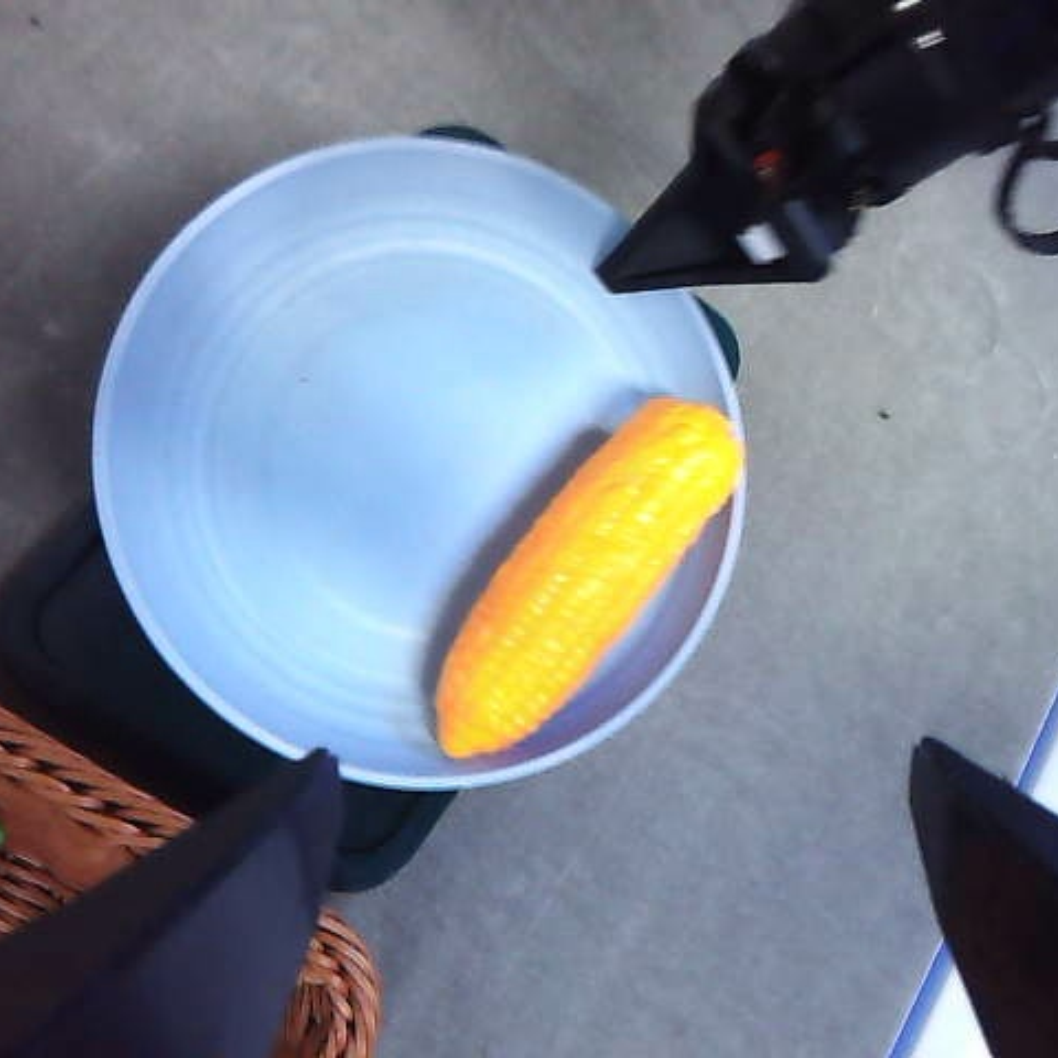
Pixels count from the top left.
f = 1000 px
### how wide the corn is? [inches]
approx. 2.0 in

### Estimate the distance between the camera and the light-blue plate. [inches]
approx. 14.4 in

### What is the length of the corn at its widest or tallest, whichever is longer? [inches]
approx. 6.0 in

